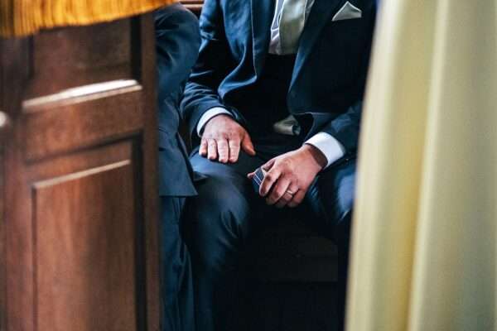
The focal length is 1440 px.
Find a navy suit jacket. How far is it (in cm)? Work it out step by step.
Pixel: (171, 94)
Opposite edges: (172, 195), (177, 3)
Span in the image = sqrt((177 - 172)**2 + (195 - 3)**2) = 192 px
True span ~ 38.4 cm
Depth = focal length * true span / span in the image = 1440 * 38.4 / 192 = 288.0 cm
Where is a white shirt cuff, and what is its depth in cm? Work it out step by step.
Pixel: (327, 146)
Opposite edges: (312, 136), (341, 157)
Span in the image = sqrt((341 - 312)**2 + (157 - 136)**2) = 36 px
True span ~ 7.8 cm
Depth = focal length * true span / span in the image = 1440 * 7.8 / 36 = 312.0 cm
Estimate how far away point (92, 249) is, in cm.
251.5
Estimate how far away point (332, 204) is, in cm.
305.8
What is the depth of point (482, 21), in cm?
242.8
